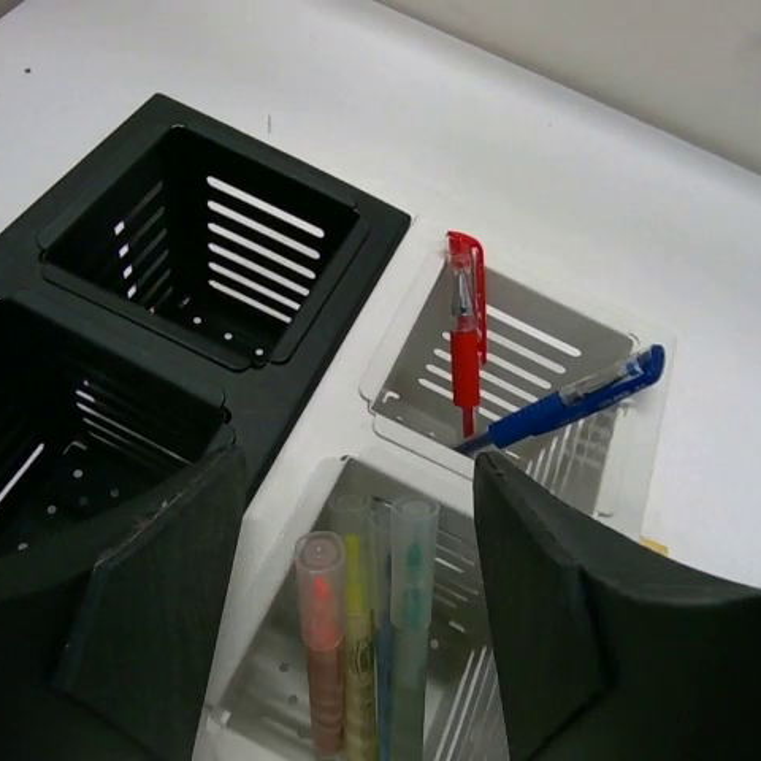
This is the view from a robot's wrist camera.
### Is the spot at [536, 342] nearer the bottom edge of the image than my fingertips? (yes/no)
No

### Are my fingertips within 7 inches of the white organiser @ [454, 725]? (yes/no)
Yes

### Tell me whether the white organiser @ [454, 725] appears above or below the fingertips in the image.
Below

